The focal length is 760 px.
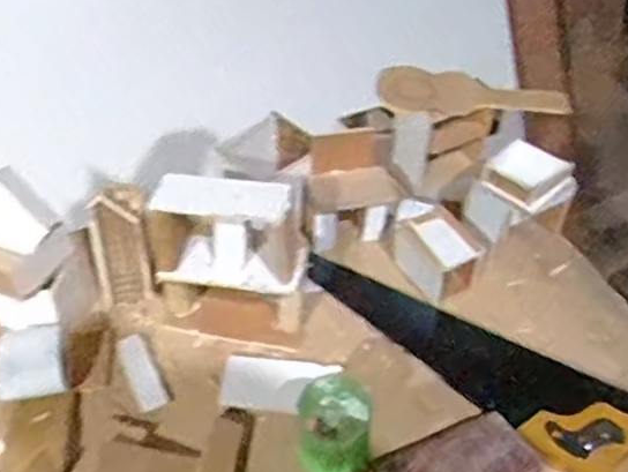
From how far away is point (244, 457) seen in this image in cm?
60.1

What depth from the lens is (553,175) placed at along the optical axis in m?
0.748

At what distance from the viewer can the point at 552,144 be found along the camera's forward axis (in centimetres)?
89.3

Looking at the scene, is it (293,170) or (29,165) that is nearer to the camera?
(293,170)

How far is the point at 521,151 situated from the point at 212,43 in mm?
768

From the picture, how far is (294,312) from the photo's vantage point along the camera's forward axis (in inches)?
27.84

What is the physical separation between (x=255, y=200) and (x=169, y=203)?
0.072 m

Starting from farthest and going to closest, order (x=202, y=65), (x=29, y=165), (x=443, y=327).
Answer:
(x=202, y=65) → (x=29, y=165) → (x=443, y=327)

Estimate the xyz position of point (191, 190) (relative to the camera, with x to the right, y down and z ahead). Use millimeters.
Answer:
(-101, -37, 632)

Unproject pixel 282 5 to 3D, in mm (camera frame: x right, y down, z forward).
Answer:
(-59, -432, 1443)

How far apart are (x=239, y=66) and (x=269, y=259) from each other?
0.885 m

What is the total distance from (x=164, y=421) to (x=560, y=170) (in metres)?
0.447

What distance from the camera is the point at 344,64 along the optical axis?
5.143 feet

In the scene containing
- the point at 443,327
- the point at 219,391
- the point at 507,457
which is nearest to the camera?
the point at 507,457

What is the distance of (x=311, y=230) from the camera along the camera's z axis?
797 mm

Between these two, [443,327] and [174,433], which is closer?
[174,433]

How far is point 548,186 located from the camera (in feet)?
2.445

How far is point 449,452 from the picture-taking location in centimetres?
58.4

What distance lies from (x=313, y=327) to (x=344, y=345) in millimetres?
38

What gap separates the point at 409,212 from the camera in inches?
29.35

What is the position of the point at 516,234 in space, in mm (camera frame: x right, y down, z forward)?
(213, -1, 796)

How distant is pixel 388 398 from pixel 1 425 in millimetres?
325

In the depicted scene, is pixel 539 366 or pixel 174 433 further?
pixel 539 366
